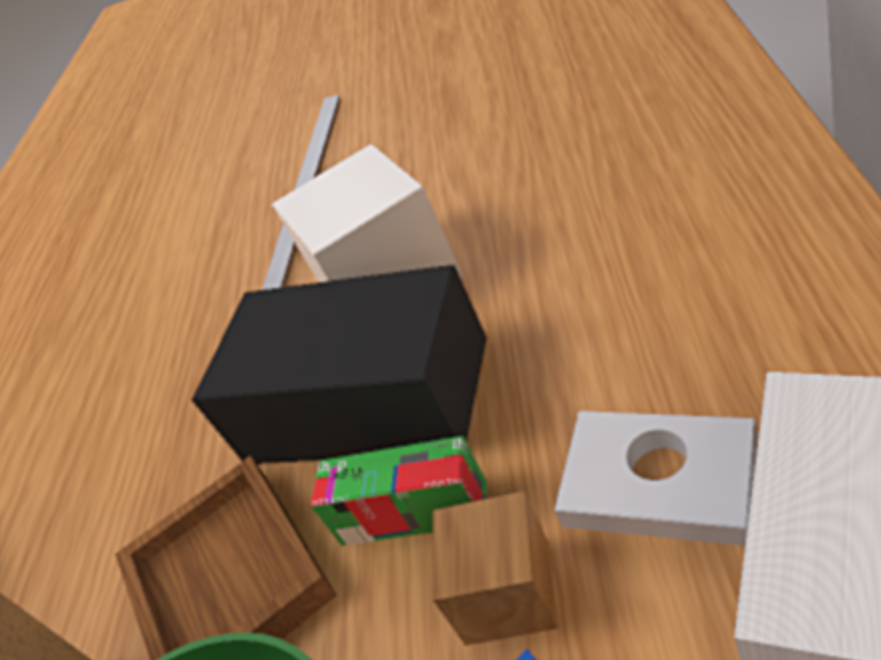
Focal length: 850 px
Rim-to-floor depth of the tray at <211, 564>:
0.8 centimeters
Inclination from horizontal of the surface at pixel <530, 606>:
90 degrees
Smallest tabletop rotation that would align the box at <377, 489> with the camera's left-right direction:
4 degrees
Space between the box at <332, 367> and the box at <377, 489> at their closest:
1.3 centimeters
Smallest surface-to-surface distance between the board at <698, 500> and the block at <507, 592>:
0.7 centimeters
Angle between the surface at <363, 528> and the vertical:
0 degrees
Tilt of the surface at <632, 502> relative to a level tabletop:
0 degrees
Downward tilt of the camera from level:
41 degrees
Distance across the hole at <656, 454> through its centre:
2.0 centimeters
